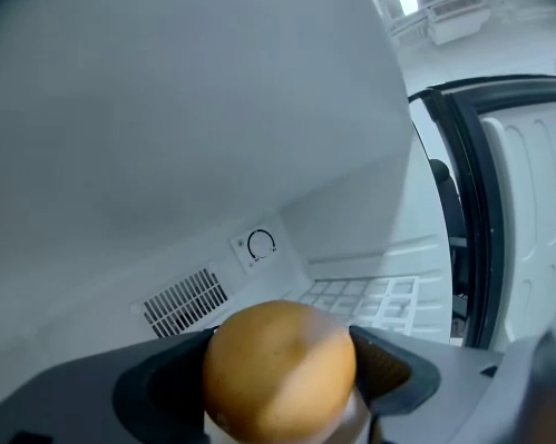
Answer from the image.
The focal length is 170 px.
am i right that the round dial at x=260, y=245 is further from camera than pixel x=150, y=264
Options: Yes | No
Yes

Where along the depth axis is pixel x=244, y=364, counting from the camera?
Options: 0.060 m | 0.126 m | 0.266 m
0.060 m

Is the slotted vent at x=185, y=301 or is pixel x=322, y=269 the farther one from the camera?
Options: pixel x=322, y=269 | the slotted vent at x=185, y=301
pixel x=322, y=269

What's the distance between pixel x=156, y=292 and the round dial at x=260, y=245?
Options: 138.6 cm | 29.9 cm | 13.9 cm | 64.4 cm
13.9 cm

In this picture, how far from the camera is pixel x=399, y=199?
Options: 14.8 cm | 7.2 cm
14.8 cm

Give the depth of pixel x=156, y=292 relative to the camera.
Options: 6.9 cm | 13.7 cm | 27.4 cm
13.7 cm

